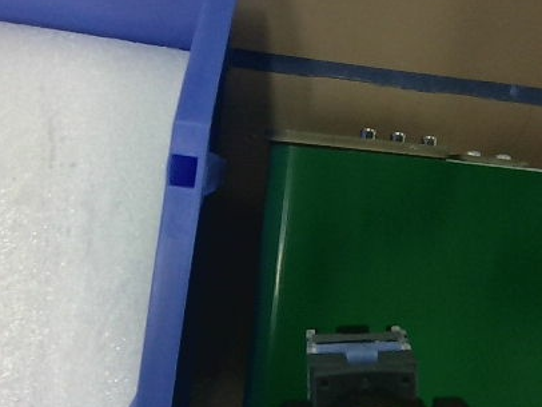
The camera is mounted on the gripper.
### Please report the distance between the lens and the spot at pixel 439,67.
Roughly 33.0 cm

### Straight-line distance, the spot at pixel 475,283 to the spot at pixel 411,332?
Roughly 3.6 cm

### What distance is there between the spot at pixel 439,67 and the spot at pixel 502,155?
Roughly 5.9 cm

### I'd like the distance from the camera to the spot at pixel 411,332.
Roughly 26.6 cm

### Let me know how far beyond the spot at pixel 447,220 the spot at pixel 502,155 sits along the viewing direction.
Roughly 6.6 cm

